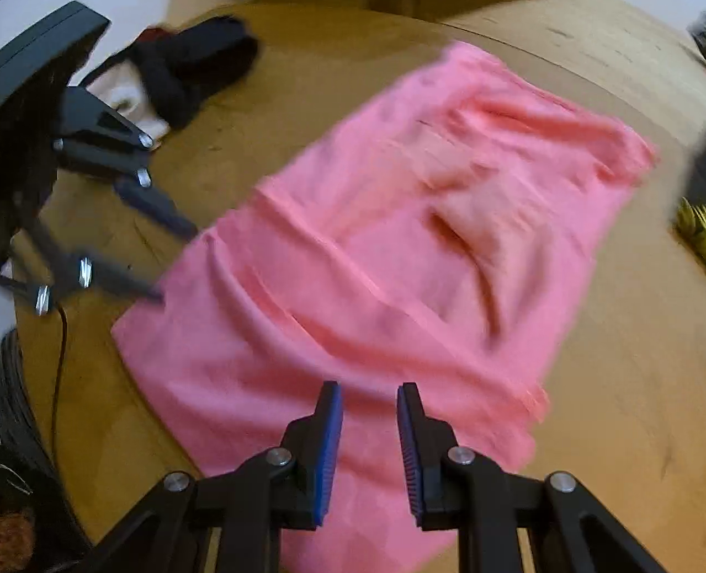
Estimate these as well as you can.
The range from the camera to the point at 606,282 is 17.6 cm.
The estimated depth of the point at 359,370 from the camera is 16.6 cm.
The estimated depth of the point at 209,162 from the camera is 25.5 cm.
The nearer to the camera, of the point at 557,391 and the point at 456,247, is the point at 557,391.
